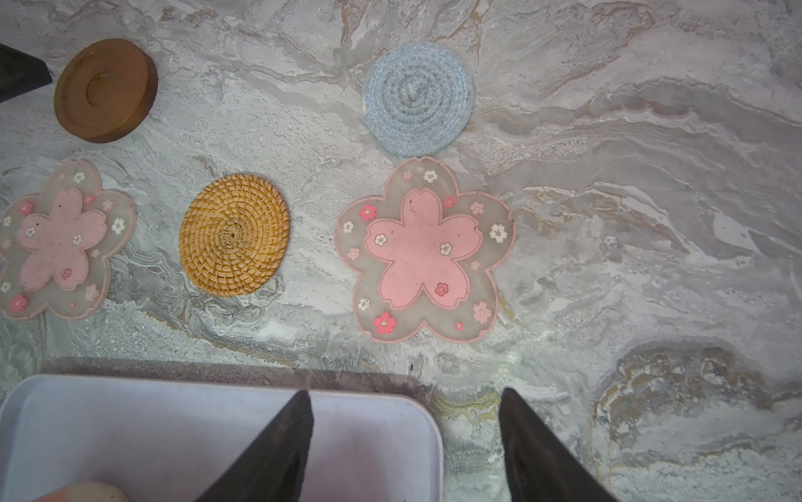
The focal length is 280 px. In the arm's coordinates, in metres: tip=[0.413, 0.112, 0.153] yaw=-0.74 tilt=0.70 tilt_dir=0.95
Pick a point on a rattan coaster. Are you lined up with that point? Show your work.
Rattan coaster: pixel (235, 234)
Where the gripper would land if lowered vertically: (419, 355)
Gap right in the picture ~ -0.168 m
Gap up in the picture ~ 0.095 m
Picture right, in the arm's axes = (cos(yaw), sin(yaw)) = (cos(-0.74), sin(-0.74)) = (0.738, -0.674)
Picture up, in the arm's axes = (-sin(yaw), cos(yaw)) = (0.674, 0.738)
Move = gap right * picture right + gap up * picture up = -0.168 * (0.738, -0.674) + 0.095 * (0.674, 0.738) = (-0.060, 0.183) m
Target = tip + move = (0.413, 0.112) + (-0.060, 0.183) = (0.353, 0.295) m
Distance to move = sqrt((-0.060)**2 + 0.183**2) = 0.193 m
Lined up (within 0.02 m)? 0.193 >= 0.02, so no
